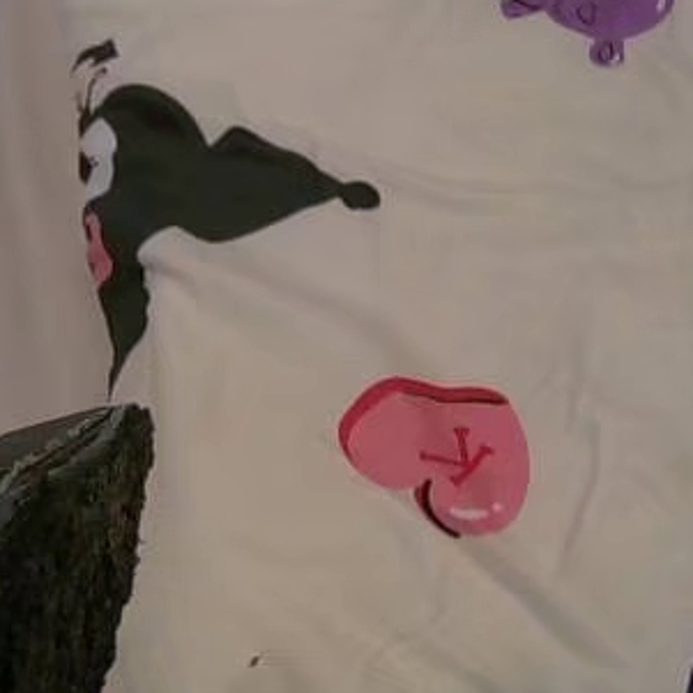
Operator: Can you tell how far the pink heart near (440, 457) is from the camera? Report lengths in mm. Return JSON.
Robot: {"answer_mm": 348}
